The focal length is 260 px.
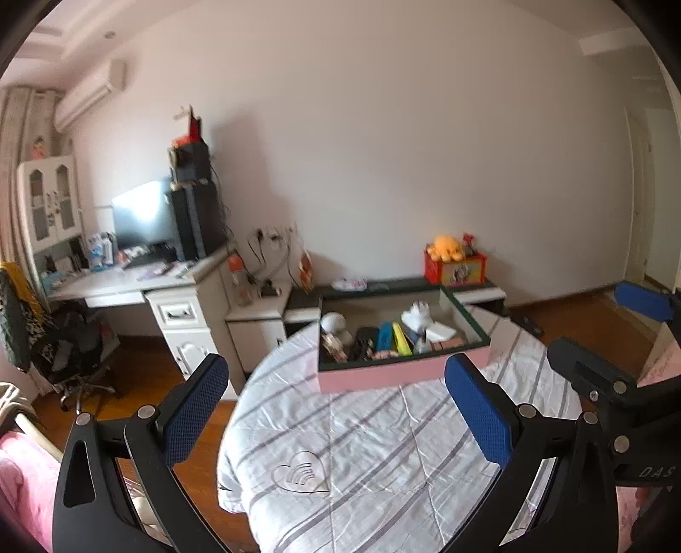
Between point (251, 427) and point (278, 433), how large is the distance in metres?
0.043

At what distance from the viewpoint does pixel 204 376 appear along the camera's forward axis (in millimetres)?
88

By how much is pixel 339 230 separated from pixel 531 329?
1.496 meters

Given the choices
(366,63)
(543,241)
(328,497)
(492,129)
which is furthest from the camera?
(543,241)

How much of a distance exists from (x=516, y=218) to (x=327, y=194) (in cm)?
127.4

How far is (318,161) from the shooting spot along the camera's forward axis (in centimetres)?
131.7

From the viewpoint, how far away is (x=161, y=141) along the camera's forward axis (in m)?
1.224

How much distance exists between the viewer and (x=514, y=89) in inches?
43.30

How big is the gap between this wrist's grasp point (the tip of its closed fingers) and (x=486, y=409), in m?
0.080

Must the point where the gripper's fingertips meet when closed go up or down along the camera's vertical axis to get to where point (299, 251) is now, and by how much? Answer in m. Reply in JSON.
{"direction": "up", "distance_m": 0.196}

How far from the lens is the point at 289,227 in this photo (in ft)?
4.735

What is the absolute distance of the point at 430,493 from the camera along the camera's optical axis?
20.1 cm

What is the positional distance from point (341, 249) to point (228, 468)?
129.3 centimetres

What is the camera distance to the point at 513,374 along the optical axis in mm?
340

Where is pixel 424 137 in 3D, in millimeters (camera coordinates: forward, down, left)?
(1269, -809, -512)

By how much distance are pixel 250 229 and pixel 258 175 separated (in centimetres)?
31.4

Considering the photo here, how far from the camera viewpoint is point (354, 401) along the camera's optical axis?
35.7 cm

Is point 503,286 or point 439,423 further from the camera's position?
point 503,286

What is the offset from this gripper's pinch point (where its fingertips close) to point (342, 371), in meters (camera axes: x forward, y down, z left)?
(0.237, 0.099, -0.013)

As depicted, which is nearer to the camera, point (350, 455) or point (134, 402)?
point (350, 455)

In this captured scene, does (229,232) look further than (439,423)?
Yes

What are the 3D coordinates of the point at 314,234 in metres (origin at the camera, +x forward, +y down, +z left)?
(1.458, -0.256, 0.107)

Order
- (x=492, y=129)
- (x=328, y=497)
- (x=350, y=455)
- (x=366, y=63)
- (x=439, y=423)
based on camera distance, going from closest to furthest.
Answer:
(x=328, y=497) < (x=350, y=455) < (x=439, y=423) < (x=366, y=63) < (x=492, y=129)

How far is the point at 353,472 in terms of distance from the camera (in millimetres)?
246

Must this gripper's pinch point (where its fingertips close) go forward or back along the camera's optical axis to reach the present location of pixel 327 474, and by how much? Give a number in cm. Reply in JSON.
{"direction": "forward", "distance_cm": 11.5}

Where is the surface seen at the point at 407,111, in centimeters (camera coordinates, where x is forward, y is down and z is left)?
(121.7, -94.9, -41.3)

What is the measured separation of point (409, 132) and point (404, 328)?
4.016 ft
